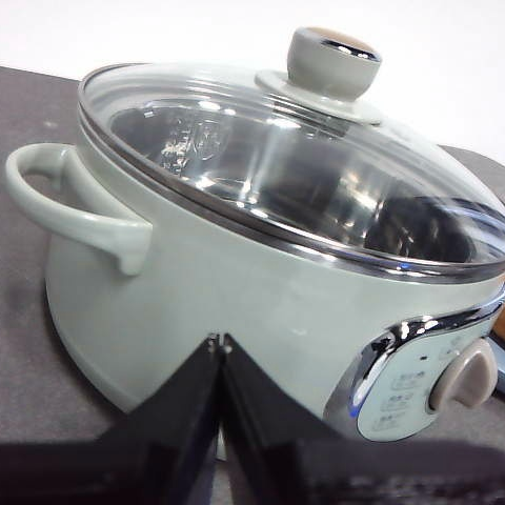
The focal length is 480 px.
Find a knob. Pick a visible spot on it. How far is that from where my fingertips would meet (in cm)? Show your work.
Where the fingertips would meet: at (219, 349), depth ≈ 13.3 cm
Knob: at (467, 381), depth ≈ 23.5 cm
Ahead = object depth - fingertip depth = 23.5 - 13.3 = 10.2 cm
Right of the fingertips ≈ 12.1 cm
Down from the fingertips ≈ 3.6 cm
Straight-line distance = √(ahead² + right² + down²) = √(10.2² + 12.1² + 3.6²) = 16.2 cm
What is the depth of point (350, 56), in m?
0.219
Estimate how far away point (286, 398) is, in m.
0.094
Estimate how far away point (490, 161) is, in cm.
106.9
